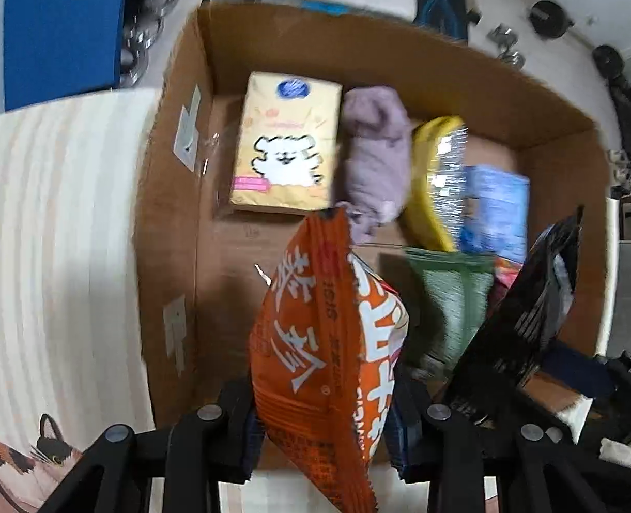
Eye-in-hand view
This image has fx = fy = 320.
Camera-to-purple cloth range? Reply in plain English. If it isn't there, say "not visible".
The purple cloth has a depth from the camera of 0.213 meters.
What's the depth of the green bag in this frame? Reply in plain English. If it isn't there, say "not visible".
The distance between the camera and the green bag comes out to 0.215 meters.
Has the black bag got more than 0.07 meters of space between it and the camera? If it isn't there, say "not visible".
yes
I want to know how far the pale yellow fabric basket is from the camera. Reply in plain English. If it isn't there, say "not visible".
not visible
closer to camera: the open cardboard box at pixel x=175, y=208 or the surface at x=286, y=400? Reply in plain English. If it isn't there, say "not visible".
Between the open cardboard box at pixel x=175, y=208 and the surface at x=286, y=400, the one that comes first in depth is the surface at x=286, y=400.
